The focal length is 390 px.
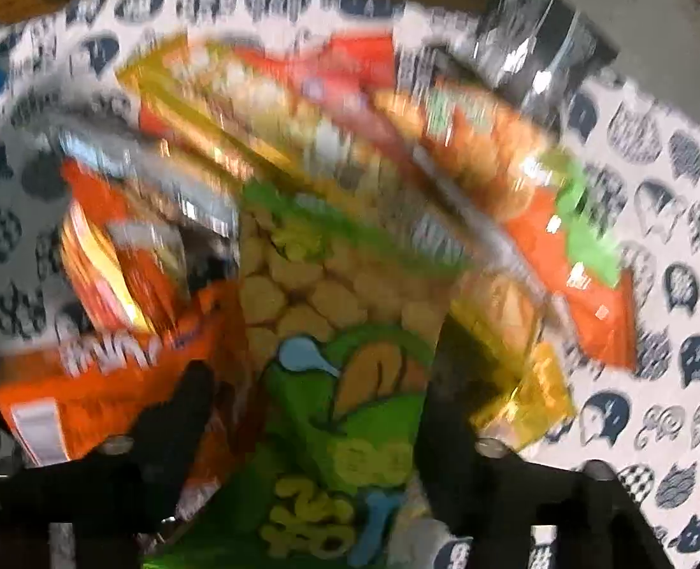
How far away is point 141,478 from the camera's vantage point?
0.066 m

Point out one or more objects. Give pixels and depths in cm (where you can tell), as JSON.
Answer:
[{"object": "orange-and-green bag", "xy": [559, 218], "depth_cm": 14.8}, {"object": "green snack bag", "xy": [317, 403]}, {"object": "flat orange packet", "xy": [88, 403], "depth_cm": 10.8}]

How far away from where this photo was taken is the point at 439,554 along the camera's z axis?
0.174 m

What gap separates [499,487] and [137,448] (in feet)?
0.245

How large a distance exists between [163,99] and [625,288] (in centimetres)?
21.4

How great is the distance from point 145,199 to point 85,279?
0.140ft

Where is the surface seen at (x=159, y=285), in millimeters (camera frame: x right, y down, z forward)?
(-67, 1, 128)

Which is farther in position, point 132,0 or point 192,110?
point 132,0

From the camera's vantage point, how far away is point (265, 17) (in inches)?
7.41

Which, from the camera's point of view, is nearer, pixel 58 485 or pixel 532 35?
pixel 58 485

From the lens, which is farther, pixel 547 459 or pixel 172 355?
pixel 547 459

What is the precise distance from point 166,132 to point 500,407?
0.204 metres

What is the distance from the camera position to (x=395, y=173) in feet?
0.495

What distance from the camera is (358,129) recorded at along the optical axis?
160 mm

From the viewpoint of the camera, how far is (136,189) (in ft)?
0.477

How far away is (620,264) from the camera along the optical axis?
0.144 meters

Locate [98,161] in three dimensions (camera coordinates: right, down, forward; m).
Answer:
(-0.111, -0.055, 0.144)

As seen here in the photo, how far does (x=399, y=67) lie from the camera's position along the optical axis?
193 mm
